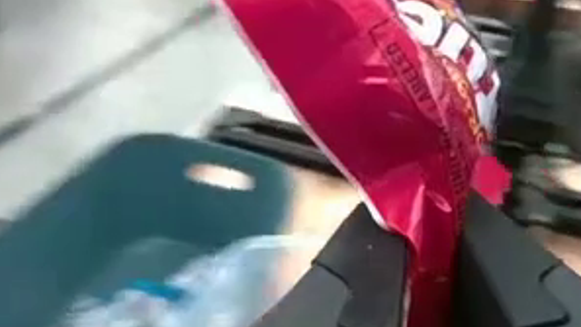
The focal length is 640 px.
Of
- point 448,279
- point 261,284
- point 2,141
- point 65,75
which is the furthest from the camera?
point 65,75

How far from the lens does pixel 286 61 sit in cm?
8.7

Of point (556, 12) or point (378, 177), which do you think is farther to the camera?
point (556, 12)

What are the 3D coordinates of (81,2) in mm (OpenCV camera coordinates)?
(-1194, -929, 3720)

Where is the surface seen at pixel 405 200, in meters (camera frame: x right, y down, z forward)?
(0.016, 0.005, 0.087)

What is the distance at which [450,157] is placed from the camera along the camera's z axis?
0.09 m

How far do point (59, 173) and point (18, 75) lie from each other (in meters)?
0.85

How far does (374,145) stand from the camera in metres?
0.09

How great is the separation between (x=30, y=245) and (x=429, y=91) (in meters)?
0.49

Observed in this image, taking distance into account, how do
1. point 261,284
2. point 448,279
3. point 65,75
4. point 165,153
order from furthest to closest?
point 65,75 > point 165,153 > point 261,284 > point 448,279

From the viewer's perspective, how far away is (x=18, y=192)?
7.138ft

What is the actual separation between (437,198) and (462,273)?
0.042 feet

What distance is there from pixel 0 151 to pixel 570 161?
2.10m

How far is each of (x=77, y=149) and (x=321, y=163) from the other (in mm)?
1824

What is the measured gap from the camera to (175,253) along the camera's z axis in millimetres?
645

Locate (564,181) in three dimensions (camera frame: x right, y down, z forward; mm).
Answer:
(353, 23, 787)

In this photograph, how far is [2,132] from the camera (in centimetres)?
249.5

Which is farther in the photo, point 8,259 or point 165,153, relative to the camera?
point 165,153

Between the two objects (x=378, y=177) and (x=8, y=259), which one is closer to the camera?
(x=378, y=177)

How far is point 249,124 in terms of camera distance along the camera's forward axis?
0.86 metres

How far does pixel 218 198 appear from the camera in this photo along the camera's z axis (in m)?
0.63

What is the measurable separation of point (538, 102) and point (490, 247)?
64.1cm

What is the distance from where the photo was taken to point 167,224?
658 millimetres
